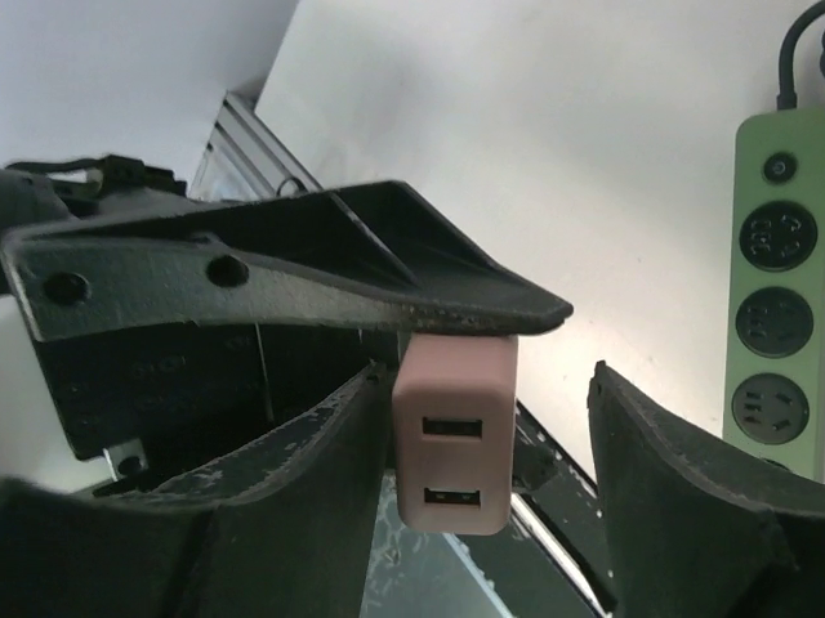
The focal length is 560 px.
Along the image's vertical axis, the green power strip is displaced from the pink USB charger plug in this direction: up.
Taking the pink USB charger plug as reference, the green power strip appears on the right side in the photo.
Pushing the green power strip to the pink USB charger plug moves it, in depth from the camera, closer
